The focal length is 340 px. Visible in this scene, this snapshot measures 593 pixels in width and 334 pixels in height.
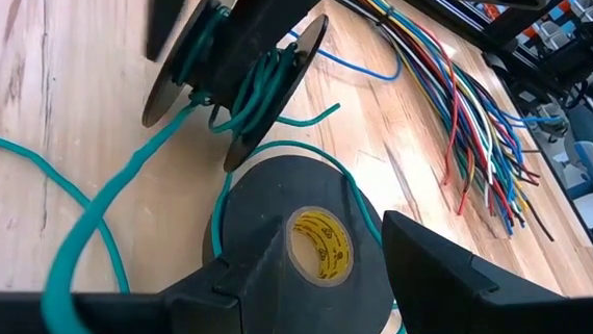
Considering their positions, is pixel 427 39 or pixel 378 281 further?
pixel 427 39

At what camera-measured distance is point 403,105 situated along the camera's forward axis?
0.851ft

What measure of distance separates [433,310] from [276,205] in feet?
0.218

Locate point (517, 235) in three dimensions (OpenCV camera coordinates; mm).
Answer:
(178, 55, 263)

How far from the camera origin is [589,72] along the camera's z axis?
572mm

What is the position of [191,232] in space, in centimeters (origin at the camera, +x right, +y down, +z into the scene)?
(-3.7, 2.4, 12.2)

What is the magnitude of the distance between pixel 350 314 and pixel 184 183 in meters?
0.077

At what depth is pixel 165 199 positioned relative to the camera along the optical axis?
0.122 m

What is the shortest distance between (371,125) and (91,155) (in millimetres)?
161

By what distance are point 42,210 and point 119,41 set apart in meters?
0.079

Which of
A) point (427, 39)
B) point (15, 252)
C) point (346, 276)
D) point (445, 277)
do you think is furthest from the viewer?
point (427, 39)

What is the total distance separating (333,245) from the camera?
135 millimetres

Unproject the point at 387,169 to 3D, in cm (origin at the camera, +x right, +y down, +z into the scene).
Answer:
(5.6, 0.1, 20.7)

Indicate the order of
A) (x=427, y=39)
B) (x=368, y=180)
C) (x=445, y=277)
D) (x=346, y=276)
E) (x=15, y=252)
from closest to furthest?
(x=445, y=277) < (x=15, y=252) < (x=346, y=276) < (x=368, y=180) < (x=427, y=39)

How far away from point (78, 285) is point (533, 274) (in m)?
0.288

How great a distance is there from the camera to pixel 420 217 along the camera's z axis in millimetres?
202

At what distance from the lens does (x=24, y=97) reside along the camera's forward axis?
0.113 meters

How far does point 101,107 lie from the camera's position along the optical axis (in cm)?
12.6

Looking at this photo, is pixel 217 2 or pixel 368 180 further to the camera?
pixel 368 180

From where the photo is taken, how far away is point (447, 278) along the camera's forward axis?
0.216 ft

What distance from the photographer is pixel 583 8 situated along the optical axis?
2.797m

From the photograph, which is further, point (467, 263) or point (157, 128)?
point (157, 128)

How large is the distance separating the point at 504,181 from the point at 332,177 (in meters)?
0.178
